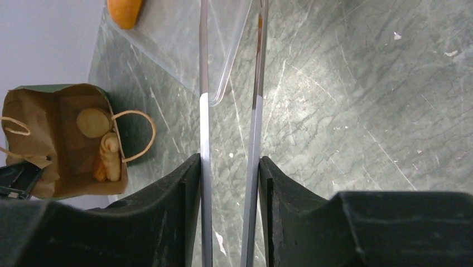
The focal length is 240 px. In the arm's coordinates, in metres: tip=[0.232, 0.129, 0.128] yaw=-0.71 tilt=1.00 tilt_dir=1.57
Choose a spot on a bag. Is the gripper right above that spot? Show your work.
Bag: pixel (48, 142)
Where the gripper would land: (323, 136)
Gap right in the image ≈ -0.413 m
Gap up in the image ≈ -0.045 m
Image right, in the arm's axes = (cos(yaw), sin(yaw)) = (cos(-0.71), sin(-0.71)) = (0.758, -0.652)
Image up, in the arm's axes = (-sin(yaw), cos(yaw)) = (0.652, 0.758)
Move = gap right × image right + gap up × image up = -0.413 × (0.758, -0.652) + (-0.045) × (0.652, 0.758) = (-0.342, 0.235) m
Target = tip + move = (0.232, 0.129) + (-0.342, 0.235) = (-0.110, 0.364) m
Length of the move = √((-0.342)² + 0.235²) = 0.415 m
Lined up (within 0.02 m)? 0.415 ≥ 0.02, so no
